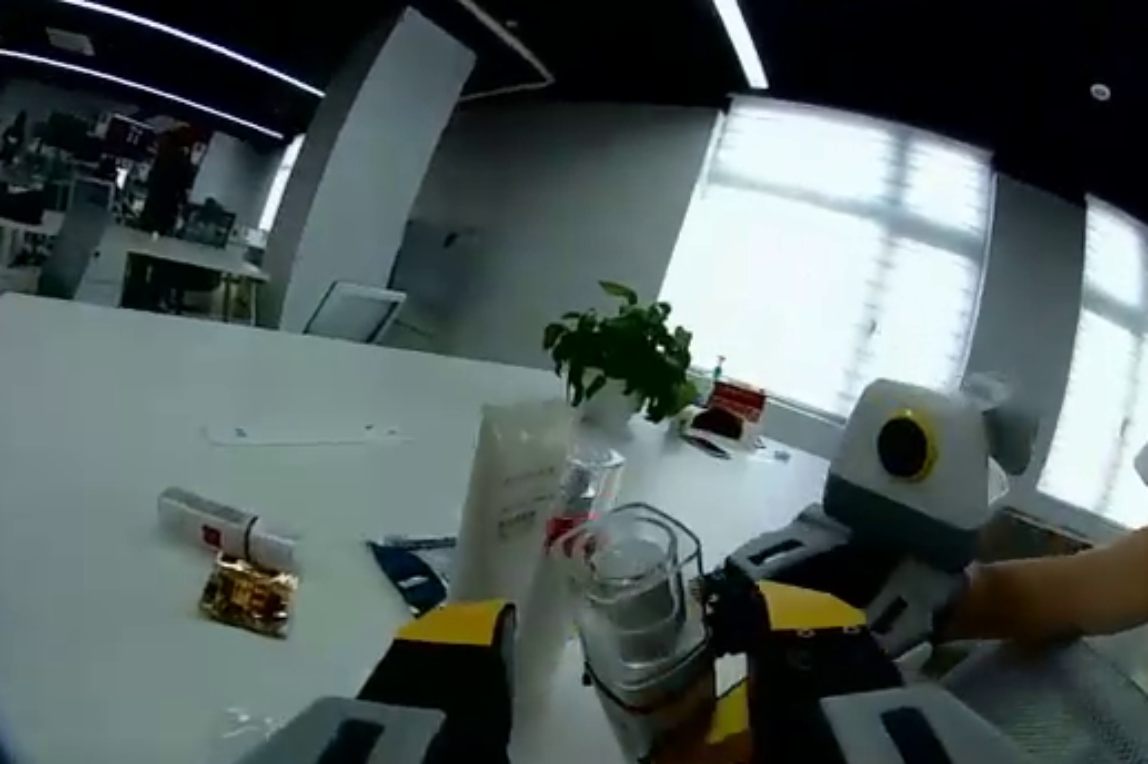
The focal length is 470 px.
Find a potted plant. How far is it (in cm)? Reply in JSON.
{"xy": [618, 352], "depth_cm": 103.5}
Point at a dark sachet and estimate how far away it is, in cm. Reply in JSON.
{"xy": [414, 567], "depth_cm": 31.9}
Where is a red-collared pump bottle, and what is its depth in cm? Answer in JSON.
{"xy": [585, 500], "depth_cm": 22.1}
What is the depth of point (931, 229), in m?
2.021
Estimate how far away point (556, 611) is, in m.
0.218
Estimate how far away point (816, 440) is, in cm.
225.5
